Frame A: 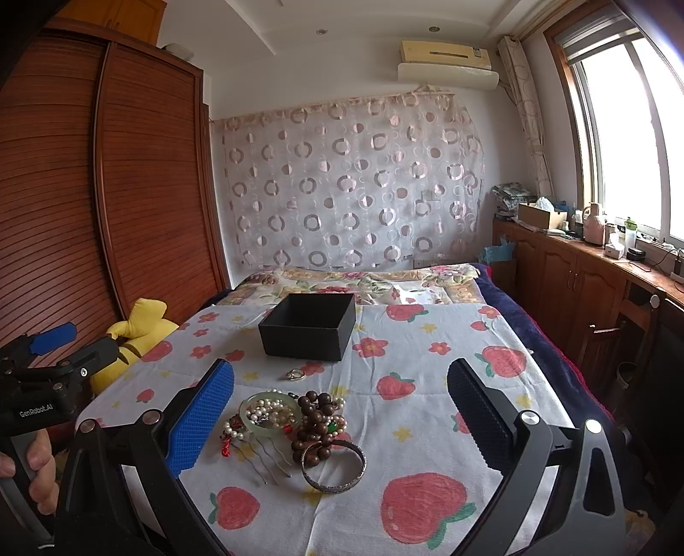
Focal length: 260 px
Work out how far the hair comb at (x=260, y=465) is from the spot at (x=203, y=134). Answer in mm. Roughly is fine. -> 1598 mm
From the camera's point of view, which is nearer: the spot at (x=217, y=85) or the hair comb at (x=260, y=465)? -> The hair comb at (x=260, y=465)
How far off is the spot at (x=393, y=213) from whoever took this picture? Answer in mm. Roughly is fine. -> 2119 mm
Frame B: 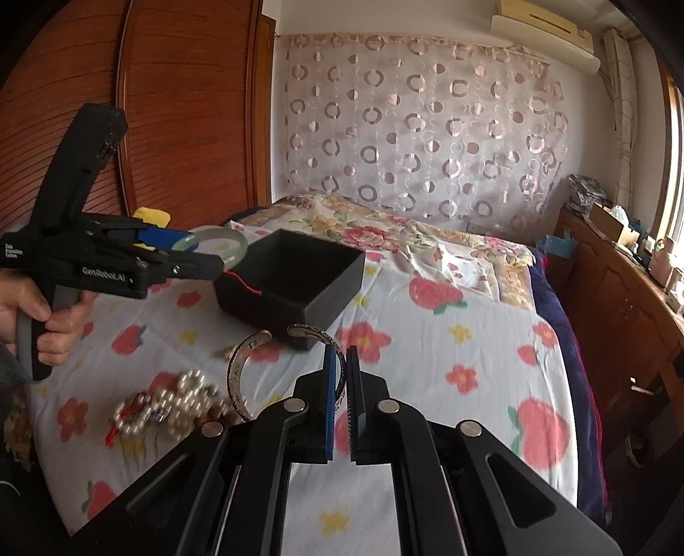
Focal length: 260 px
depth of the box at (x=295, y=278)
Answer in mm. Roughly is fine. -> 343 mm
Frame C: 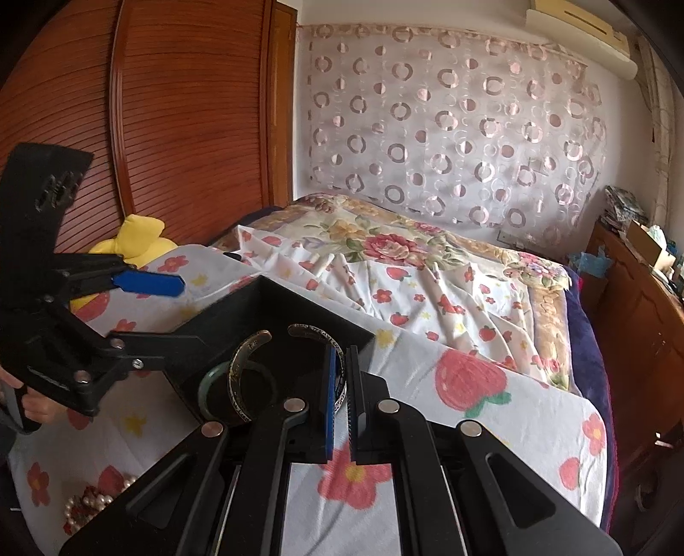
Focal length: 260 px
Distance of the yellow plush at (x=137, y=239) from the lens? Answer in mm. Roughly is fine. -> 519 mm
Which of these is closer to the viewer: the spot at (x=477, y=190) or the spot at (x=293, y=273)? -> The spot at (x=293, y=273)
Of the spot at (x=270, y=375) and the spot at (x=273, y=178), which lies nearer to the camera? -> The spot at (x=270, y=375)
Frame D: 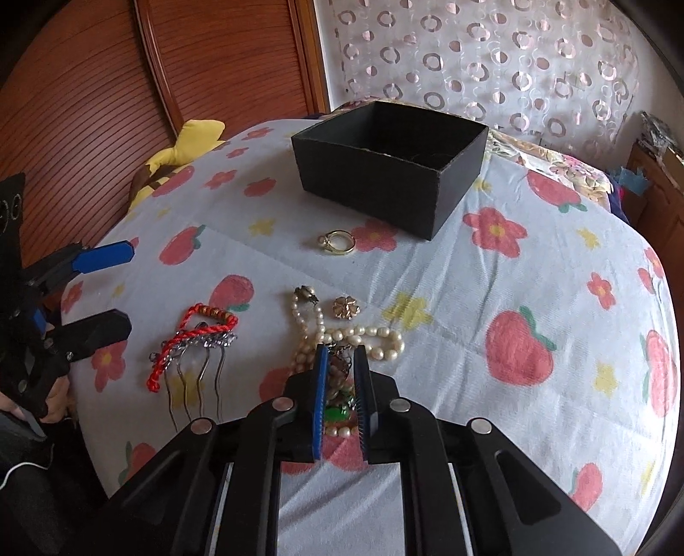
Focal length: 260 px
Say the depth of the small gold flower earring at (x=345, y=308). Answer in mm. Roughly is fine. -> 150 mm
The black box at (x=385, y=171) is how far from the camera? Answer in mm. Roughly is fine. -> 155 mm
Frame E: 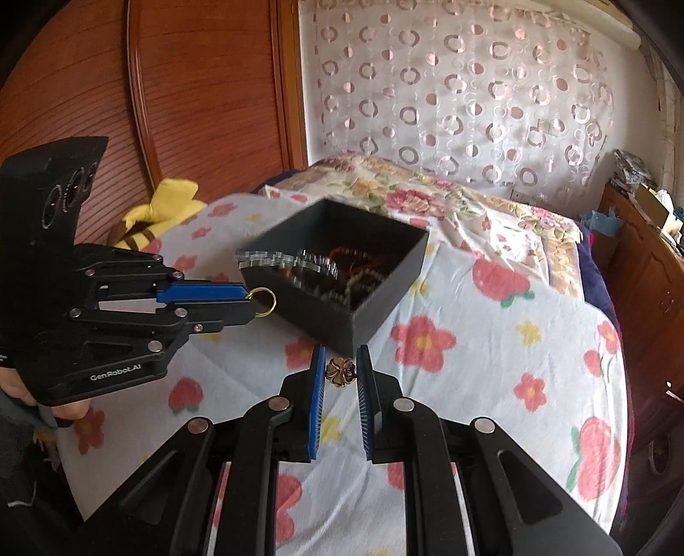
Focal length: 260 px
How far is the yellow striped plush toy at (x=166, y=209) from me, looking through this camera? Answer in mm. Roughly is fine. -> 576 mm
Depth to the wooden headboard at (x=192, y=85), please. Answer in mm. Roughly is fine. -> 609 mm
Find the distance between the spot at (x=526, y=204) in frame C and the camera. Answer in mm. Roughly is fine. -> 1430 mm
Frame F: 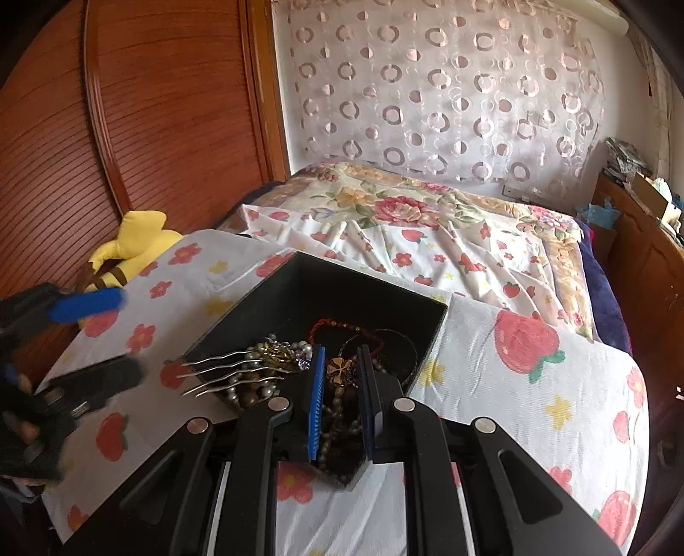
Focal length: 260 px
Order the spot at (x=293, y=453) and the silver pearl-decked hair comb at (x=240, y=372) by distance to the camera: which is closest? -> The spot at (x=293, y=453)
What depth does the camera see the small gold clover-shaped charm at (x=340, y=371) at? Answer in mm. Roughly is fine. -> 177 mm
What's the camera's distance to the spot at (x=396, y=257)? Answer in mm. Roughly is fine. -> 731 mm
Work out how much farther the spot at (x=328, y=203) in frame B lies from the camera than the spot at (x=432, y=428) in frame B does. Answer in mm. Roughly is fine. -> 1294 mm
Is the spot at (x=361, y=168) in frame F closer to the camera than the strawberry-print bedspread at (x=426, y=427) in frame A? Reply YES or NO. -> NO
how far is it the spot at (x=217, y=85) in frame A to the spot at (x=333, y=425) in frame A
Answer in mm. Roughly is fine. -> 2894 mm
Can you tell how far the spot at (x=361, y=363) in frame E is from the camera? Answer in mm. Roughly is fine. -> 106 mm
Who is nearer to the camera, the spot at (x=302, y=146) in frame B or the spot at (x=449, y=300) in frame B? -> The spot at (x=449, y=300) in frame B
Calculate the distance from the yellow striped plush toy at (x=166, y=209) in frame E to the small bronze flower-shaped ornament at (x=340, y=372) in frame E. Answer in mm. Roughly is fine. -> 699 mm
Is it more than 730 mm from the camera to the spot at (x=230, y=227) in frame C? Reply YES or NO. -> YES
